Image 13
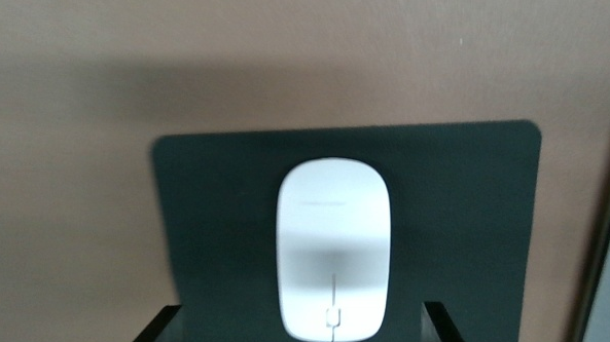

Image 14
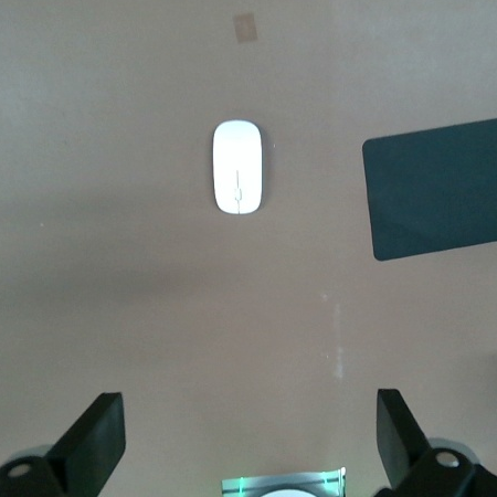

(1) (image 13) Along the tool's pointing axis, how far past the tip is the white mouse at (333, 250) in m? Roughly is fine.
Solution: Approx. 0.05 metres.
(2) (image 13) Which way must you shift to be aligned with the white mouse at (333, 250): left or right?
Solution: My answer: right.
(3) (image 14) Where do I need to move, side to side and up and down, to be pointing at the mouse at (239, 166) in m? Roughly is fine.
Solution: That's 0.04 metres to the left and 0.12 metres up.
